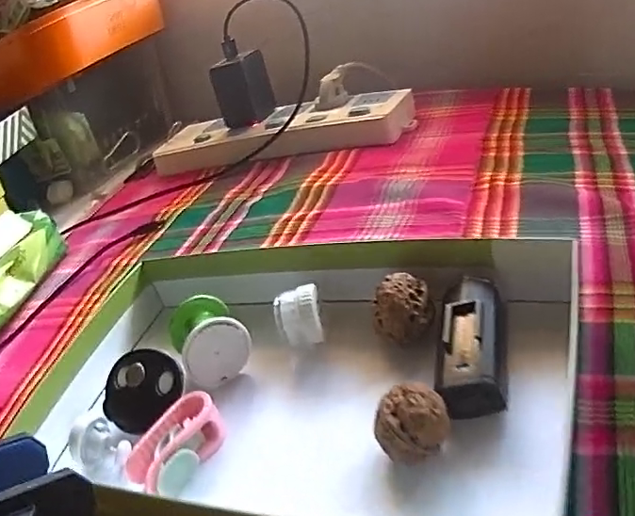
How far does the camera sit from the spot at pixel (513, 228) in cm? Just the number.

31.4

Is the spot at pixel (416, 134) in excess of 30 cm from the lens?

Yes.

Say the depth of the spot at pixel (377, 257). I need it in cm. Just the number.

27.2

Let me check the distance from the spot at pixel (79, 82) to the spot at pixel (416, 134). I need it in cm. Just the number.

39.0

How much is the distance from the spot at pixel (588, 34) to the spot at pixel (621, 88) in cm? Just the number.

6.4

